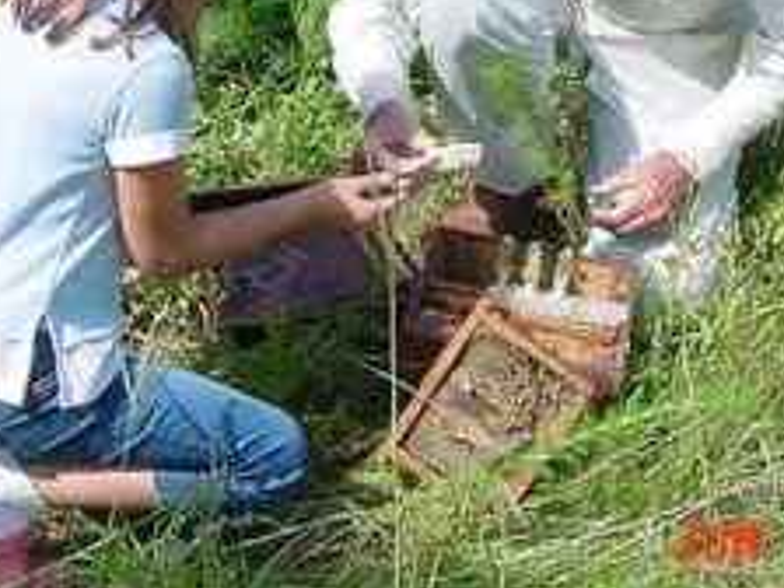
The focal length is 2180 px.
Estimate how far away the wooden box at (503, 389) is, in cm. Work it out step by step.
Opposite edges: (527, 335), (421, 480)
True span ≈ 24.2 cm
Span in pixels = √((527 − 421)² + (480 − 335)²) = 180 px
Depth = focal length × true span ÷ span in pixels = 2180 × 24.2 ÷ 180 = 293.1 cm
